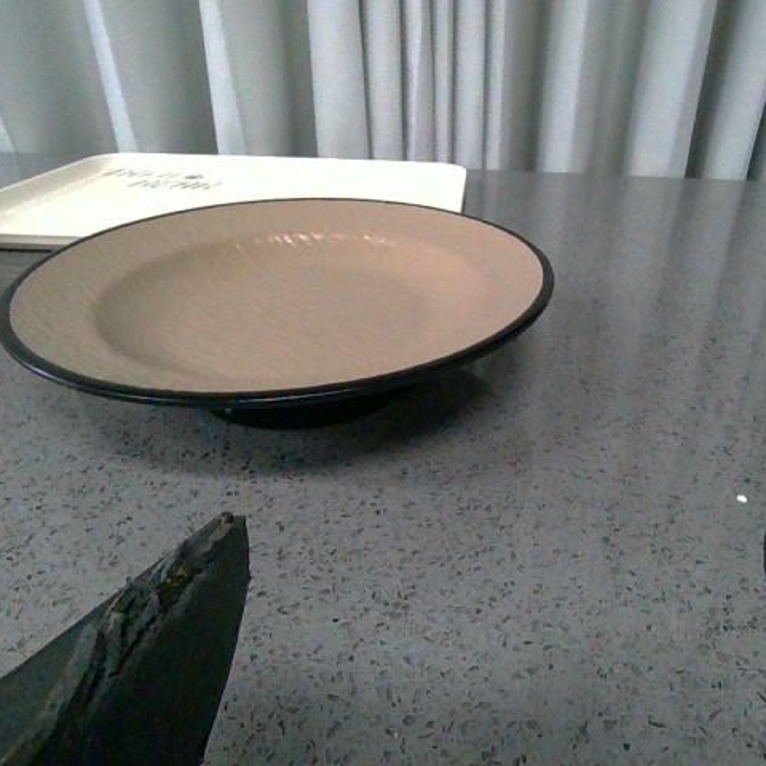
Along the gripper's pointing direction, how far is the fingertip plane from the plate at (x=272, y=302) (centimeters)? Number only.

22

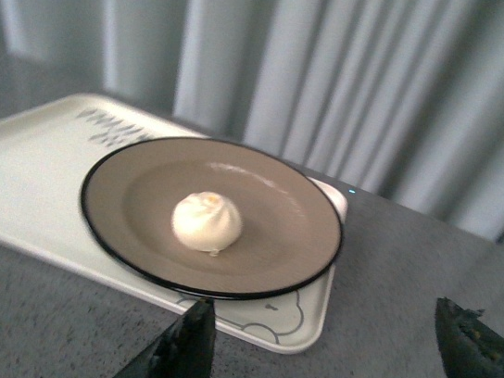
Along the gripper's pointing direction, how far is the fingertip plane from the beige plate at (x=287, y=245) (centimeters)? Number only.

22

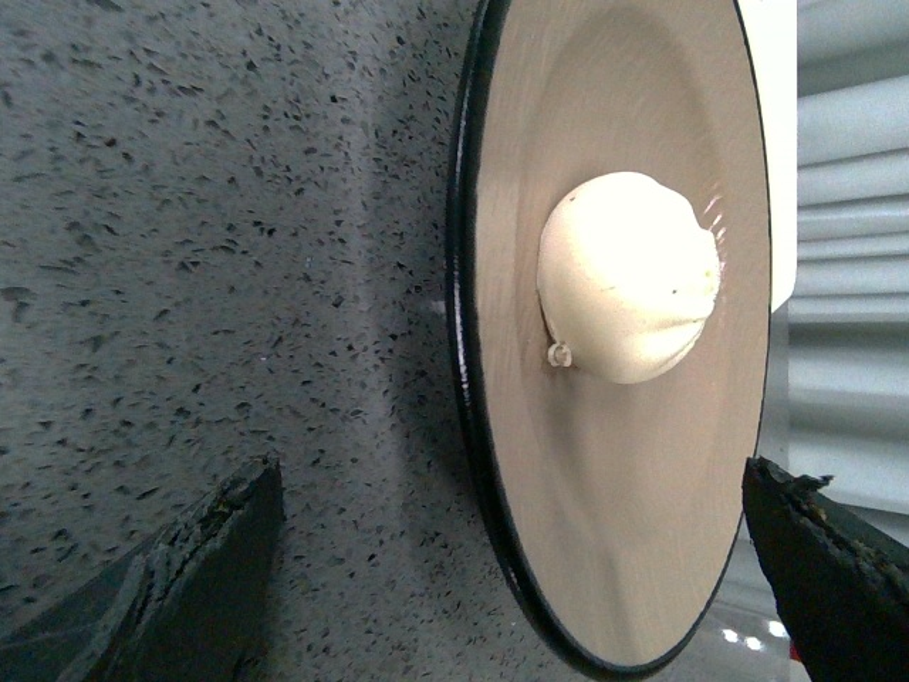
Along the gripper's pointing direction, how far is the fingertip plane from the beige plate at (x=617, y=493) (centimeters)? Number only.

6

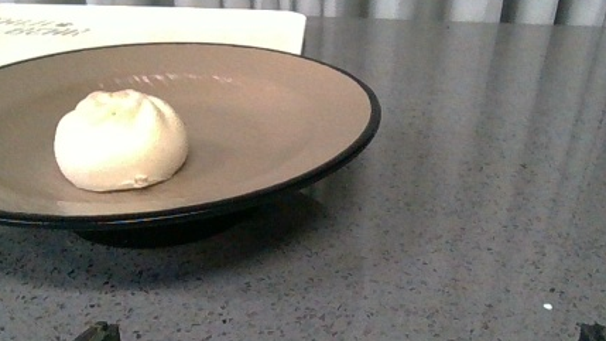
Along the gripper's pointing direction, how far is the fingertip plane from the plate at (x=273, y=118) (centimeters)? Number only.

22

